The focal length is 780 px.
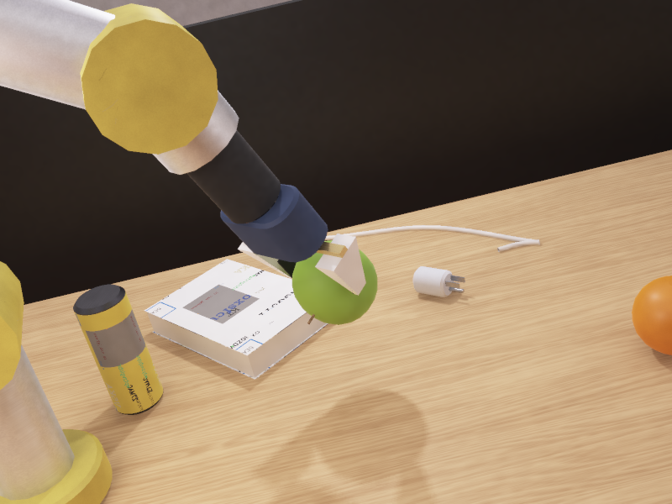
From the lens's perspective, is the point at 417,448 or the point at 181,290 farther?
the point at 181,290

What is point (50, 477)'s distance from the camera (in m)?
0.692

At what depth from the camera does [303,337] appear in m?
0.879

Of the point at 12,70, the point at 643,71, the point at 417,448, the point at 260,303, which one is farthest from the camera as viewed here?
the point at 643,71

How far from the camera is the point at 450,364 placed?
0.788 m

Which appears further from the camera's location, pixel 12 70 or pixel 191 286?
pixel 191 286

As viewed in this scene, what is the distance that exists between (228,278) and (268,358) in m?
0.170

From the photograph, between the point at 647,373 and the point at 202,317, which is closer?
the point at 647,373

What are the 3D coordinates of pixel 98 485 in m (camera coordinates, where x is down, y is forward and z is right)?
(0.210, 0.708, -0.214)

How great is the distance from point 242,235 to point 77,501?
10.79 inches

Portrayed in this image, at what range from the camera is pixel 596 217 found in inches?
38.99

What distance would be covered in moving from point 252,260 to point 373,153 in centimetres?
27.3

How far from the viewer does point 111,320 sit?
0.770 metres

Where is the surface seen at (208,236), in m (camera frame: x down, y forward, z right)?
(-0.025, 1.247, -0.202)

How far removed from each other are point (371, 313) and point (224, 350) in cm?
17.3

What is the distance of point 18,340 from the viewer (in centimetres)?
62.4

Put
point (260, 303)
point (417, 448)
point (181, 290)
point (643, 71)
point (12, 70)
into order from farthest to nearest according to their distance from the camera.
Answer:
point (643, 71), point (181, 290), point (260, 303), point (417, 448), point (12, 70)

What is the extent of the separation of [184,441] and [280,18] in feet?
2.047

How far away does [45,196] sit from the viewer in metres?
1.188

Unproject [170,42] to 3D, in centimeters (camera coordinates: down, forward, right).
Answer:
(-14.1, 52.9, -11.2)

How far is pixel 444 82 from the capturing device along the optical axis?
1.180 meters

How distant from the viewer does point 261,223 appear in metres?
0.644

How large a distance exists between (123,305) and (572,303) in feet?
1.534
